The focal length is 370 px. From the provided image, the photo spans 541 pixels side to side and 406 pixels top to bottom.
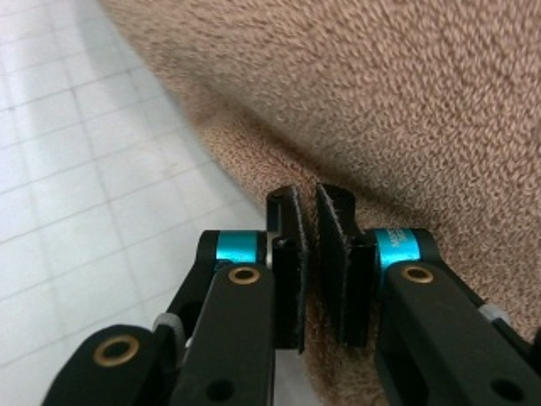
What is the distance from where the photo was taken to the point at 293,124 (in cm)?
10.0

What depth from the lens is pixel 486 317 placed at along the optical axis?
65 millimetres

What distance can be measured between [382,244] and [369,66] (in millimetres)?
49

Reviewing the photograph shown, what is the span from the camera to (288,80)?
0.113 metres

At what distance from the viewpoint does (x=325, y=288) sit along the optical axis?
0.304ft

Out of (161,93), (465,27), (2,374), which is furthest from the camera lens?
(161,93)

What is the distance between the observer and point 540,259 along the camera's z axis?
0.277 ft

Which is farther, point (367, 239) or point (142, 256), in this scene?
point (142, 256)

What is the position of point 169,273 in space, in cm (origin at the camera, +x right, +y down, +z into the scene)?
(-3.2, 2.3, 11.8)

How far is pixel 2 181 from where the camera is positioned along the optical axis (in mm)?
131

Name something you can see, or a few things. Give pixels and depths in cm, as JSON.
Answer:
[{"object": "towel", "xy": [459, 109], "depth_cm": 8.2}]

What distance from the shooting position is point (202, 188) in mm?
133

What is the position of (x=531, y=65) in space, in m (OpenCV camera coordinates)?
(0.054, -0.029, 0.076)

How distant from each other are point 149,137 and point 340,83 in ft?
0.250

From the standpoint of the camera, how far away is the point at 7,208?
12.6 centimetres

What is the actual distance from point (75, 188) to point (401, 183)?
0.110 meters

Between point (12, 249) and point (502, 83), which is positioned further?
point (12, 249)

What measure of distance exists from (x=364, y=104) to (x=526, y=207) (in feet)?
0.162
